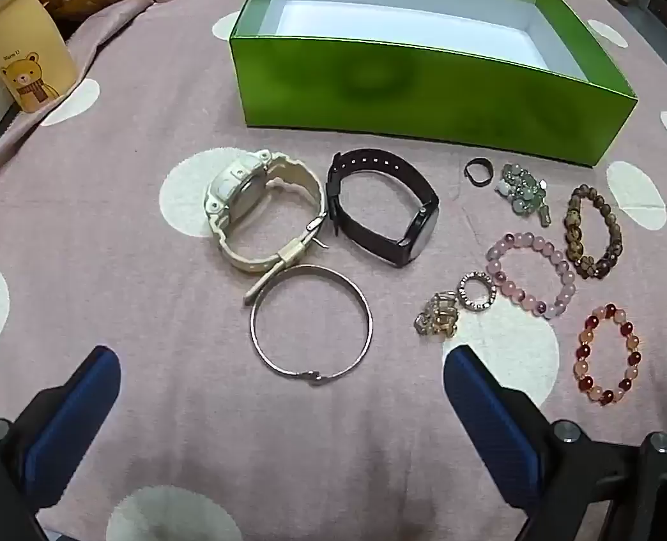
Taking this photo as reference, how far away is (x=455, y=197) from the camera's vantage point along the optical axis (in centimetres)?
23.3

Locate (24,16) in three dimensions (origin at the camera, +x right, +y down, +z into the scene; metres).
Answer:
(-0.245, -0.204, 0.192)

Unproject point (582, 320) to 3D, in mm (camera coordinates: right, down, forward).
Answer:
(150, 33, 201)

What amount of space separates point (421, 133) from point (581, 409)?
0.199m

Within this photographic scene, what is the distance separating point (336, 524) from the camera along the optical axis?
152 mm

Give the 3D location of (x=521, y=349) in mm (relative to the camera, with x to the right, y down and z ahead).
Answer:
(102, 44, 192)

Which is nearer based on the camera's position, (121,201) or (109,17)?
(121,201)

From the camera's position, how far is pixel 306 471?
16.3 cm

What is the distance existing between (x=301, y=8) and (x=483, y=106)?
8.95 inches

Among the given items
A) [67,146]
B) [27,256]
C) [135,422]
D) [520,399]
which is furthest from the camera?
[67,146]

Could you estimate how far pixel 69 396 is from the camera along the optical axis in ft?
0.245

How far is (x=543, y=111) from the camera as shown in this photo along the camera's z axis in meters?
0.215

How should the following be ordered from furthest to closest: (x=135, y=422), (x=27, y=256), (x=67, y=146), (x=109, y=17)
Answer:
(x=109, y=17), (x=67, y=146), (x=27, y=256), (x=135, y=422)

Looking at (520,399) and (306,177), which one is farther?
(306,177)

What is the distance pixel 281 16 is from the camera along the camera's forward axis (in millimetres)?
315

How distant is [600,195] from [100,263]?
34.6 cm

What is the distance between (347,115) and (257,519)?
9.21 inches

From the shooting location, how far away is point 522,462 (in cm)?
7.1

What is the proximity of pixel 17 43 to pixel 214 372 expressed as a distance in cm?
30.6

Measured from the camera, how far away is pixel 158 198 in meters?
0.223

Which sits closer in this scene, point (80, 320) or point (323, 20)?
point (80, 320)

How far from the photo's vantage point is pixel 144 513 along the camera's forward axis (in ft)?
0.476

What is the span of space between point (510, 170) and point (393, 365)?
150 millimetres
